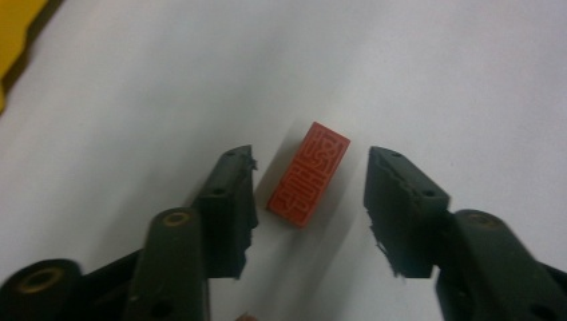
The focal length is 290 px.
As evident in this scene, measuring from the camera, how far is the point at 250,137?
0.402 feet

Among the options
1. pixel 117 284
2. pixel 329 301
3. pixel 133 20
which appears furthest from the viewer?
pixel 133 20

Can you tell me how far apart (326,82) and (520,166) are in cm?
9.0

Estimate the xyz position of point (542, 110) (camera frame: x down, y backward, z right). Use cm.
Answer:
(-2.2, -12.7, 11.5)

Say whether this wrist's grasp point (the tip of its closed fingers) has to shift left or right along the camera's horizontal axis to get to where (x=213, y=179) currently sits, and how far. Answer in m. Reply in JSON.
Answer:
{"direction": "left", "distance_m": 0.029}

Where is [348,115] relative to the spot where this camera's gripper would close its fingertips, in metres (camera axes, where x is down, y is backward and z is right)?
(-0.026, -0.013, 0.018)

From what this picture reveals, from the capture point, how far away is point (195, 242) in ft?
0.20

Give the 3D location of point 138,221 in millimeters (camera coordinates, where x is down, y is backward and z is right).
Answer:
(24, -115, -57)

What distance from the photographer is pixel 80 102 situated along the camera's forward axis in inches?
4.89

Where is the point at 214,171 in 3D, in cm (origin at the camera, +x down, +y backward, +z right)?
(0.3, -8.2, -1.9)

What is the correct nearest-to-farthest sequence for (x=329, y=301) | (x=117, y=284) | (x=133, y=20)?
1. (x=117, y=284)
2. (x=329, y=301)
3. (x=133, y=20)

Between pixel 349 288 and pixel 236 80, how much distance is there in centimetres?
9.8

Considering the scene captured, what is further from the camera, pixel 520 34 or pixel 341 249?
pixel 520 34

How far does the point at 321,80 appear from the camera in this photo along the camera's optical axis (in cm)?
12.8

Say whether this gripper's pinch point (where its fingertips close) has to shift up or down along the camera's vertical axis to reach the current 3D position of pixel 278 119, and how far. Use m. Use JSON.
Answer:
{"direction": "up", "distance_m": 0.024}

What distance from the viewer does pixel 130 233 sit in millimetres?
114

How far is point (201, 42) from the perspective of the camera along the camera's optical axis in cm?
13.1

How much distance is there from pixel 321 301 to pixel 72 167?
0.11 meters

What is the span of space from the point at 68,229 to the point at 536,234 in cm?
18.8

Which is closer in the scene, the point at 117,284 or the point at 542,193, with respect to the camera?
the point at 117,284

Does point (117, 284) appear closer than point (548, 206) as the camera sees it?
Yes

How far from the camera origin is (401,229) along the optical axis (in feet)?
0.25

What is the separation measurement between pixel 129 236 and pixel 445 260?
110mm

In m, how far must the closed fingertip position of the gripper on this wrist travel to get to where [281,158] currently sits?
0.02

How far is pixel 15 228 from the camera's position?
11.4 cm

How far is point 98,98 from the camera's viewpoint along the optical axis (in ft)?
0.41

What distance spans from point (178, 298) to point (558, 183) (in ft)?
0.50
